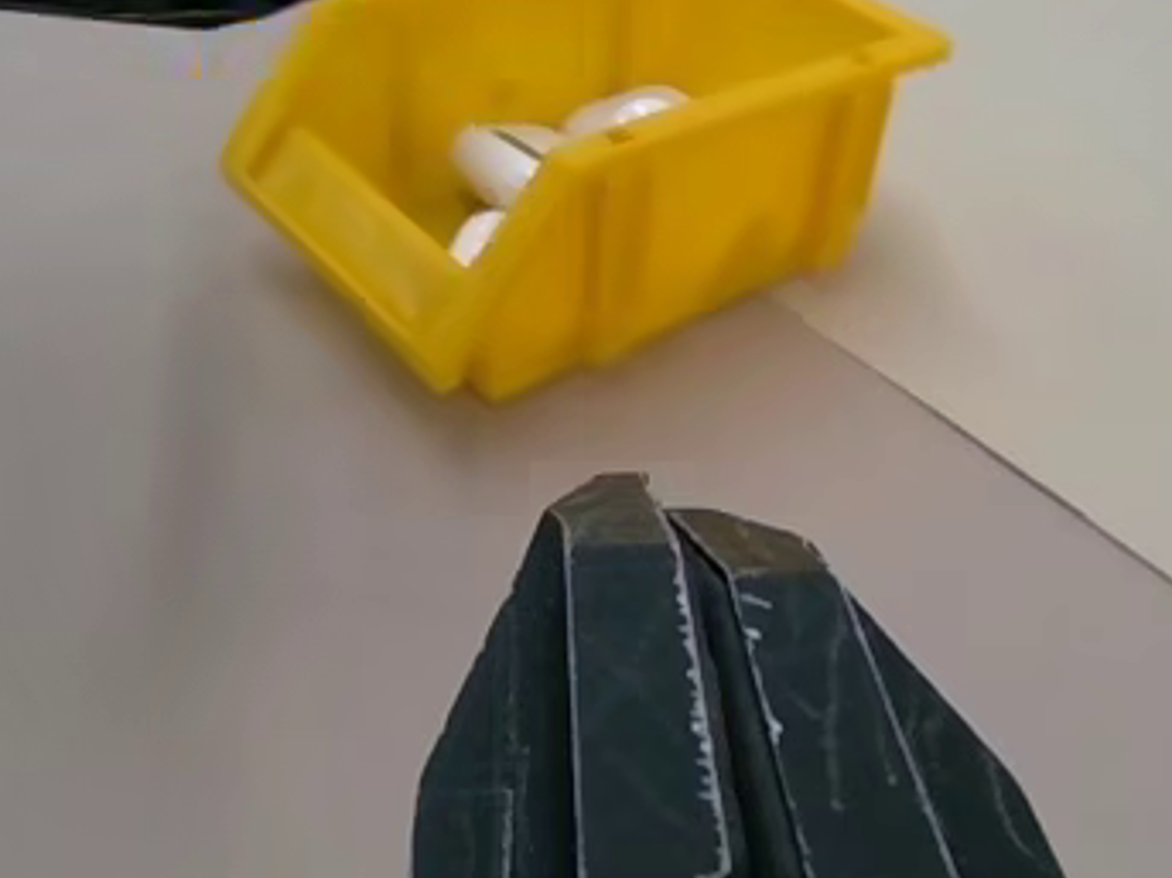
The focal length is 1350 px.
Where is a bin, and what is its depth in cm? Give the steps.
Pixel: (695, 206)
Endpoints: (302, 250), (872, 2)
Apparent span = √((872 - 302)² + (250 - 2)²) = 622 px
True span ≈ 17.1 cm
Depth = focal length × true span / apparent span = 1350 × 17.1 / 622 = 37.1 cm
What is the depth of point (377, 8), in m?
0.35
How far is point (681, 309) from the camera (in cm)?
37.8
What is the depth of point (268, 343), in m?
0.38
